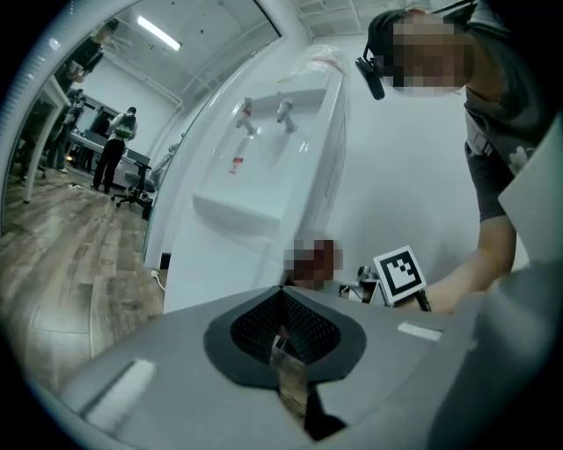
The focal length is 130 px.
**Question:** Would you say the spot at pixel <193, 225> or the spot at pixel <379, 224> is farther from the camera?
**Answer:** spot at pixel <379, 224>

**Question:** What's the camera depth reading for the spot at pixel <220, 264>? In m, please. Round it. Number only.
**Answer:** 0.20

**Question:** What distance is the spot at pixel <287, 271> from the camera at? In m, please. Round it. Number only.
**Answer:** 0.17

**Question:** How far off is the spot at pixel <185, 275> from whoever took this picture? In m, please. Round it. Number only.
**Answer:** 0.24

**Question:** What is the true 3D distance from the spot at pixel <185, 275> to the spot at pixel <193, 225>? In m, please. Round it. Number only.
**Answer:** 0.11

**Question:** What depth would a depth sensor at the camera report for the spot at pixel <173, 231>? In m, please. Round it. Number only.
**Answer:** 0.59

